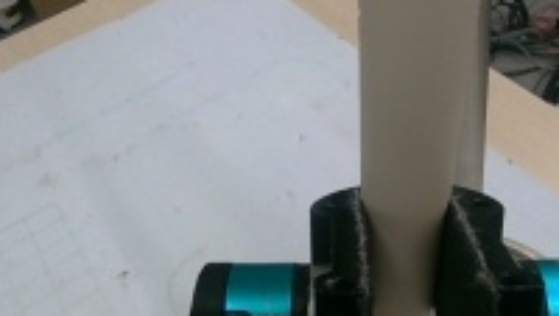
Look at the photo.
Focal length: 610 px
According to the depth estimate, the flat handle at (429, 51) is 8.5 centimetres from the camera.
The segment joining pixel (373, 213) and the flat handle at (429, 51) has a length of 3.0 centimetres.
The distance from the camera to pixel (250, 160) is 44.4 centimetres.
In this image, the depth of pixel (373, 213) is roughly 10.2 centimetres.
